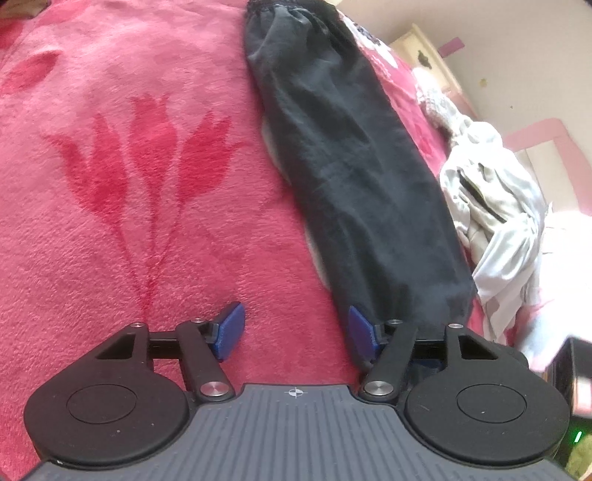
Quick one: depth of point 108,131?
126 mm
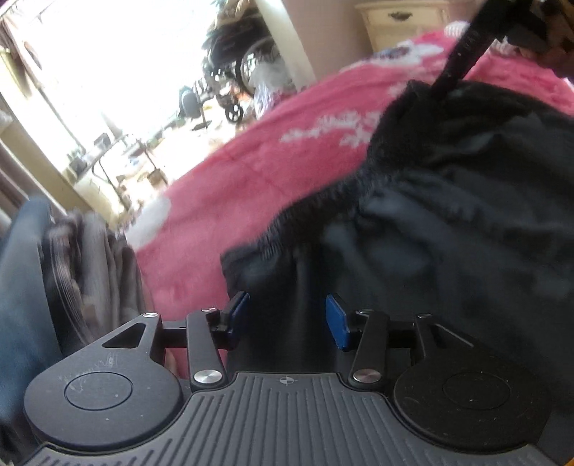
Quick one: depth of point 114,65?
1764 mm
